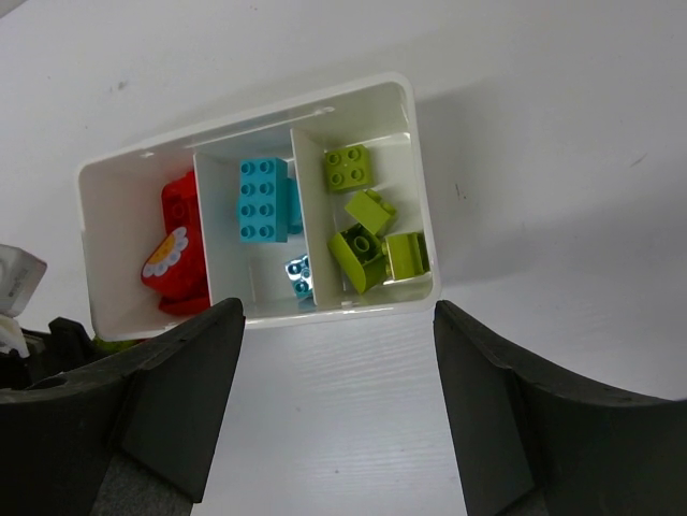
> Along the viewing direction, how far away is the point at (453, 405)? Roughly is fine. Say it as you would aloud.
twelve centimetres
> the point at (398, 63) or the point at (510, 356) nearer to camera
the point at (510, 356)
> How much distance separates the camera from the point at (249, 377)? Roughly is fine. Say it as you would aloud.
thirty-nine centimetres
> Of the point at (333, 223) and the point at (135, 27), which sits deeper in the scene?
the point at (135, 27)
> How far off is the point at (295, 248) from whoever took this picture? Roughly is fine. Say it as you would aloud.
thirty-seven centimetres
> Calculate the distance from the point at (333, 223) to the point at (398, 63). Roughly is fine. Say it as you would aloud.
fourteen centimetres
